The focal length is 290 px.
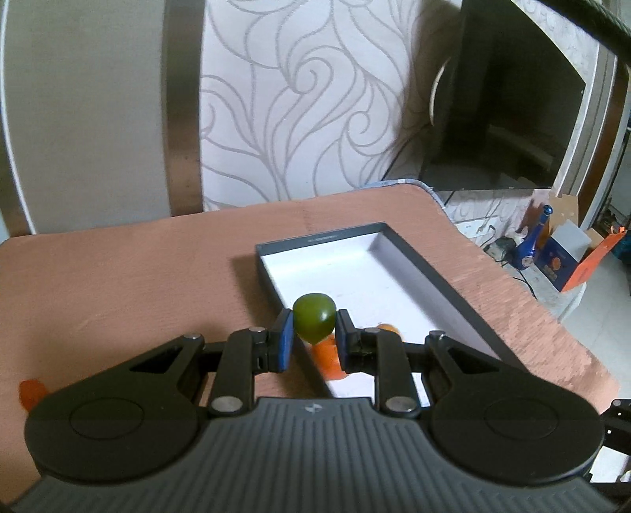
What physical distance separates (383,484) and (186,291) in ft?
0.965

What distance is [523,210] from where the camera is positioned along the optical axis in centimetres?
114.5

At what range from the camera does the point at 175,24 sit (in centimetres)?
27.3

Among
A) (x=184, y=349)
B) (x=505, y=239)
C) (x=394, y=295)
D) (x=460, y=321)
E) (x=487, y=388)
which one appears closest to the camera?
(x=487, y=388)

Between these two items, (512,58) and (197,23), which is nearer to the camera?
(197,23)

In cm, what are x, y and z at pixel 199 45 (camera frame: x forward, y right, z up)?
(30.6, -15.6, 27.5)

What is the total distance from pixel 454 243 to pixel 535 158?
2.318 feet

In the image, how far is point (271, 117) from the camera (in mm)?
479

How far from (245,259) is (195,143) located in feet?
0.648

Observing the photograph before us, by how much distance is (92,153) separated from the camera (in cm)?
32.9

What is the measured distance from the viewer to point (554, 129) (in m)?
0.742

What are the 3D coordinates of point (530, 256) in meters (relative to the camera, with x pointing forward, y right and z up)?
(1.022, 0.924, -0.033)

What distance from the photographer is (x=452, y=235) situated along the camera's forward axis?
47.0 centimetres

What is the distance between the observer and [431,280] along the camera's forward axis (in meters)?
0.312

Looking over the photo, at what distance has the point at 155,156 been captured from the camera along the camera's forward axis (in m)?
0.382

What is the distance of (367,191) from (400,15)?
0.379m

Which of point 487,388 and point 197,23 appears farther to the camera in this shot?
point 197,23

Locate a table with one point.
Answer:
[118,285]
